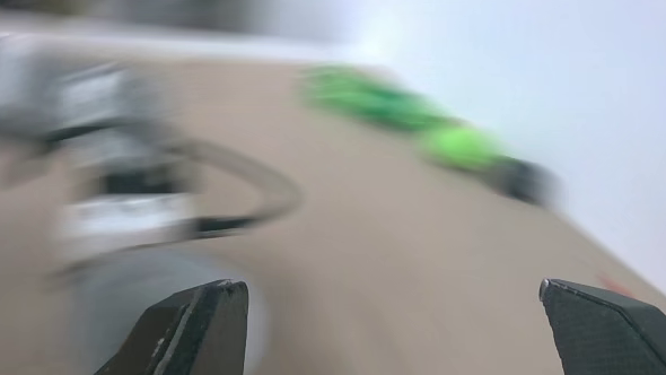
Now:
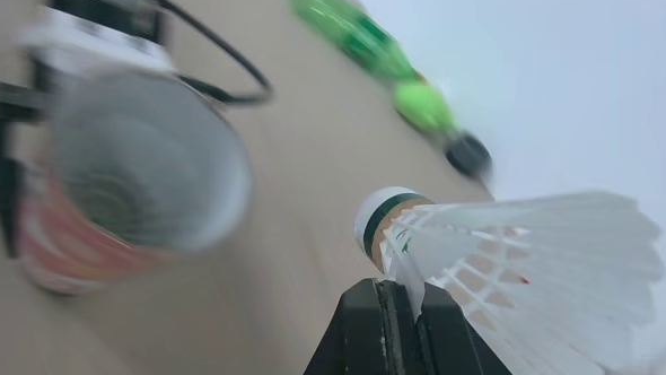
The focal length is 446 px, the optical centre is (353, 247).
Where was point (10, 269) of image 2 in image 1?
out of view
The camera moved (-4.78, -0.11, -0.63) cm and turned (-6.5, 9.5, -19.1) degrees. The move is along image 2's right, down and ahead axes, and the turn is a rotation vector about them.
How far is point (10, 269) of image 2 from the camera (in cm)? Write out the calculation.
Match in image 1: out of view, so can't triangulate
Estimated depth ≈ 23.5 cm
